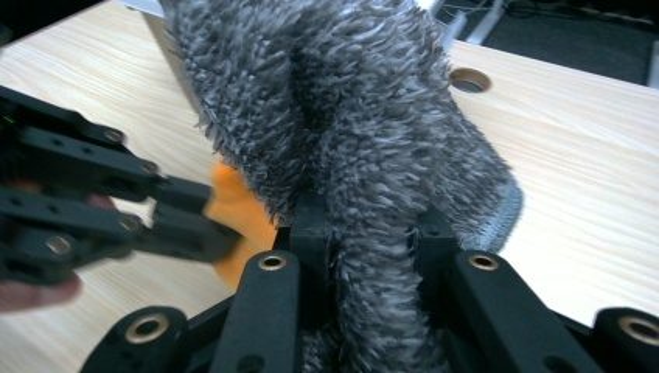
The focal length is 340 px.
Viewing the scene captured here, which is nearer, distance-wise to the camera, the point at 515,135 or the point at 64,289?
the point at 64,289

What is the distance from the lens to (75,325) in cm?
22.4

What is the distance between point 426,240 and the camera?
0.248 feet

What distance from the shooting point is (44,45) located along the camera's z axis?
44.1 centimetres

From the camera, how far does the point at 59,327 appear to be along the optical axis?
0.223 metres

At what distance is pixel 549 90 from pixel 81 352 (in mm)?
489

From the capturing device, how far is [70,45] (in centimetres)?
44.1

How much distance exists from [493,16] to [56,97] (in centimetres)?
195.2

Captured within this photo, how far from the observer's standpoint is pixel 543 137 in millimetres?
332

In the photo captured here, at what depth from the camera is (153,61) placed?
16.42 inches

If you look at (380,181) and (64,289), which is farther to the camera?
(64,289)

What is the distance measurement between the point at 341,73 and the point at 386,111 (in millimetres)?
13

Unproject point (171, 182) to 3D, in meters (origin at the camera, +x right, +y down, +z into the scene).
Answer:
(-0.069, -0.002, 0.147)

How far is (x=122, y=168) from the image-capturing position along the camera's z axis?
0.476 ft

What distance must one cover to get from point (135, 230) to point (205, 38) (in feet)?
0.290

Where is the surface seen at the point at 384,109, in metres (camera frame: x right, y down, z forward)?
(0.013, -0.018, 0.077)

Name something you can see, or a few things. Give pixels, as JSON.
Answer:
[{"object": "orange plush", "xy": [237, 213]}]

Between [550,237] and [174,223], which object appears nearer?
[174,223]
